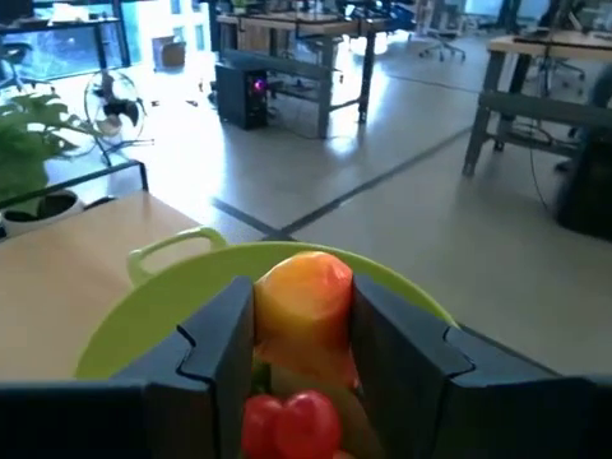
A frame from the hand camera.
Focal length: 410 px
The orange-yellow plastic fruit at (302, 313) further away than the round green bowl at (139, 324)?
no
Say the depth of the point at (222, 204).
The depth is 96.7 inches.
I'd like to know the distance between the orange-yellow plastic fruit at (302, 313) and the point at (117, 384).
About 2.5 inches apart.
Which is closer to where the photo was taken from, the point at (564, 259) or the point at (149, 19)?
That's the point at (564, 259).
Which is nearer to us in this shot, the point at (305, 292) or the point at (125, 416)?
The point at (125, 416) sits closer.
